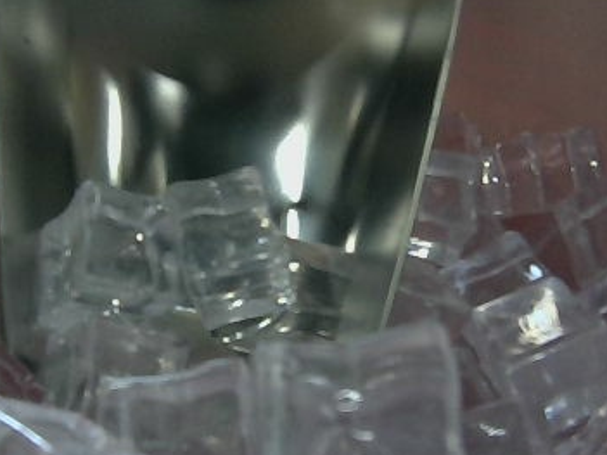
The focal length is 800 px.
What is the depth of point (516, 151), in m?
0.21
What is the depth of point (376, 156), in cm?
17.9
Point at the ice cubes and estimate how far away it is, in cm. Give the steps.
Position in the image: (338, 436)
Endpoints: (249, 437), (459, 414)
Span in the image = sqrt((459 - 249)^2 + (437 - 414)^2) = 211 px
Physical span: about 3.3 cm
Distance = focal length * physical span / span in the image = 800 * 3.3 / 211 = 12.5 cm
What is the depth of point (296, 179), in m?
0.18
